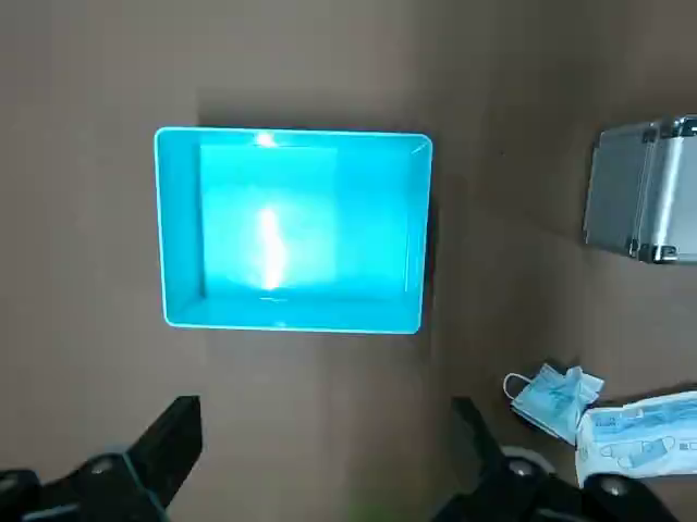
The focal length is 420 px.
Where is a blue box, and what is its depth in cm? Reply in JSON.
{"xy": [294, 228], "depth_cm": 60.5}
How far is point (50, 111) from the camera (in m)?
0.575
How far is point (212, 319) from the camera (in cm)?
54.8
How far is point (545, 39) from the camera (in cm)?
55.7
